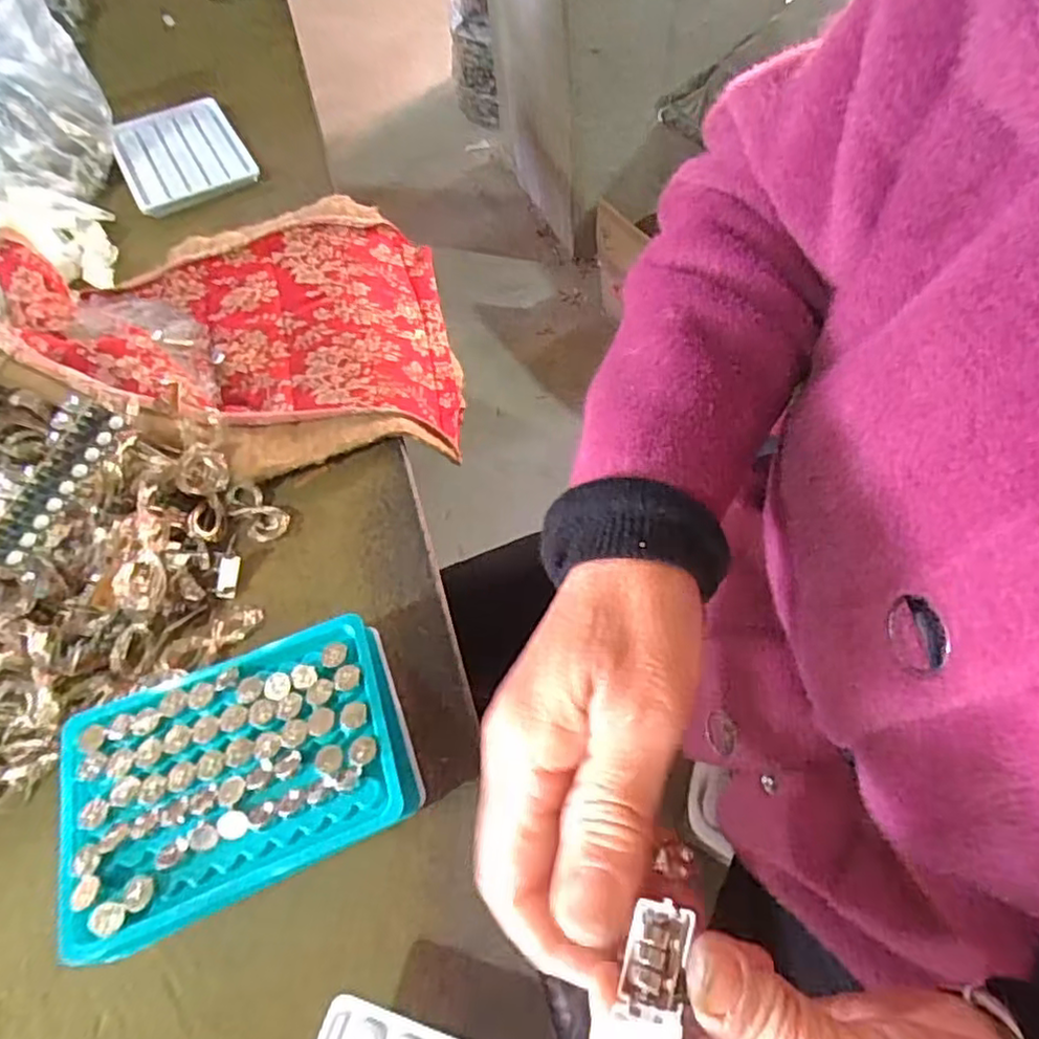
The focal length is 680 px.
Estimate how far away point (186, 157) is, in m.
0.580
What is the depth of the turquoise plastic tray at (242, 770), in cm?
29.3
